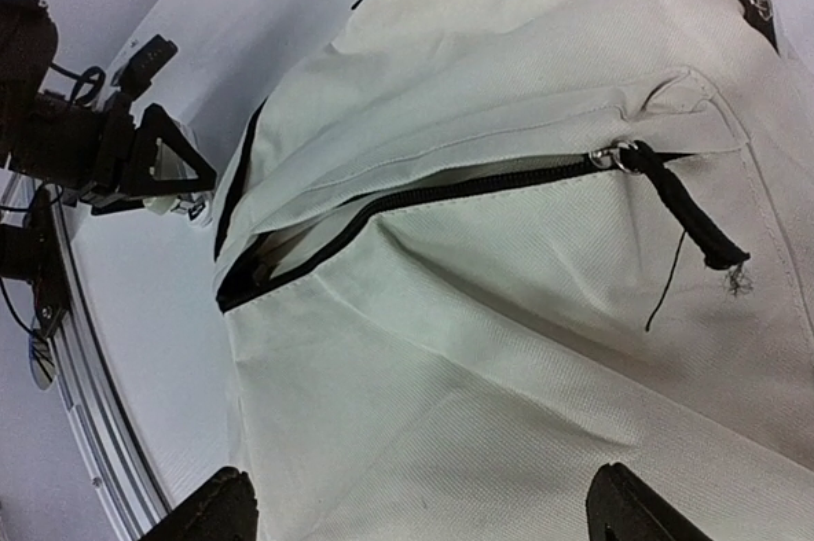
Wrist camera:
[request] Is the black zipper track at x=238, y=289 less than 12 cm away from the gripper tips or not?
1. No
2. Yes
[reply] 1
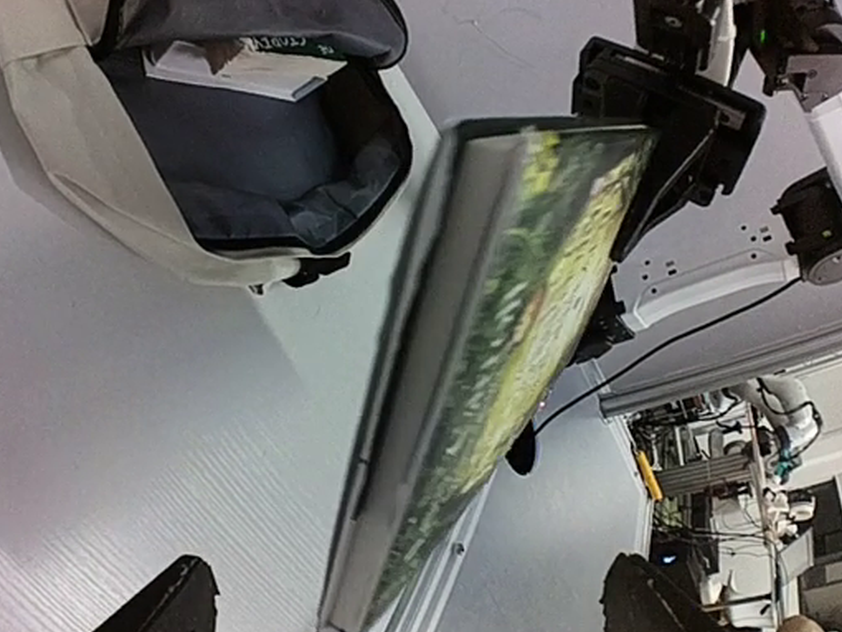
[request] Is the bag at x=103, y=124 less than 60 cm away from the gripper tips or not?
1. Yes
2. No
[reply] 1
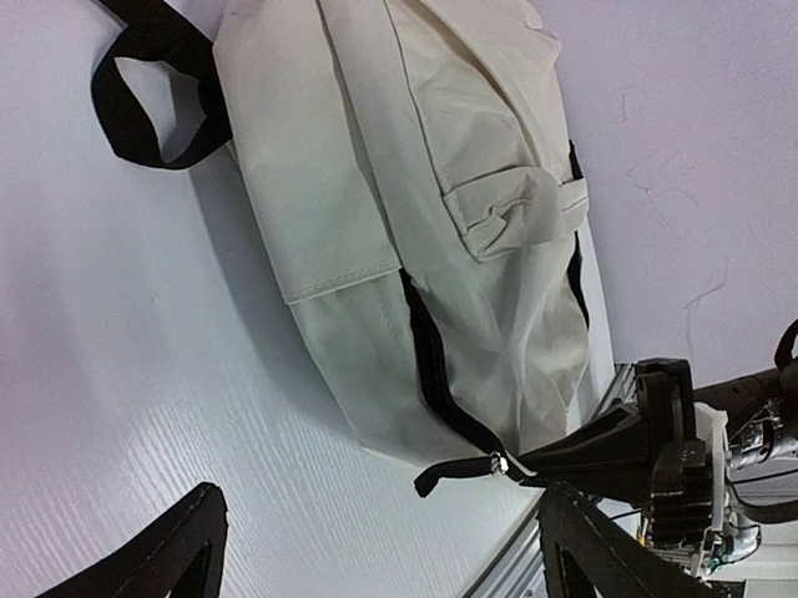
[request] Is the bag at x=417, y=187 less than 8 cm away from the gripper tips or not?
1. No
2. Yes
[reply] 1
